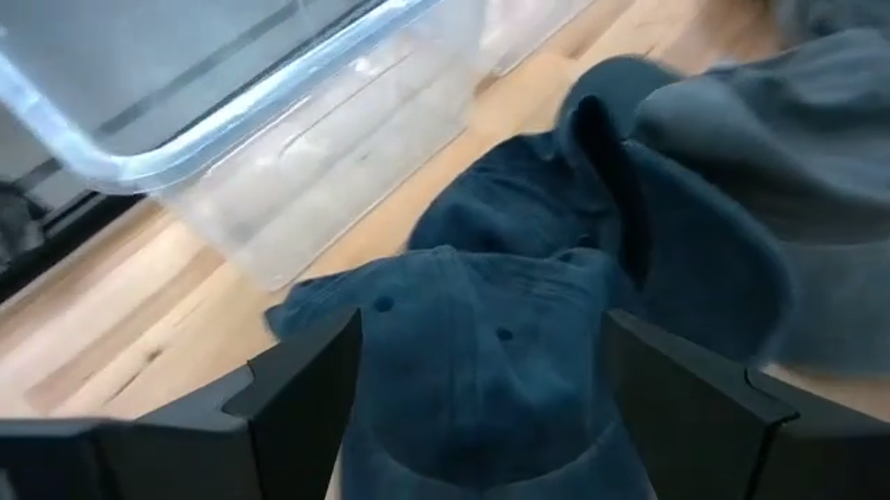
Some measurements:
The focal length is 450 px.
(1) gripper cam: up or down to line up with the separate cap at (x=487, y=422)?
Solution: The answer is down.
(2) How far to go forward till I'm level with the separate cap at (x=487, y=422) (cm)?
Solution: About 5.9 centimeters along the axis.
